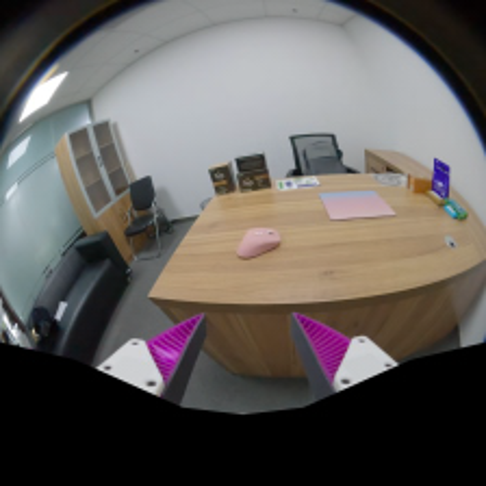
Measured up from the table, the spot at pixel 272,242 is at 2.1cm.
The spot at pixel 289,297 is 0.0cm above the table.
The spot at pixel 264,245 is 2.0cm above the table.
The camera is 32.1cm above the table.
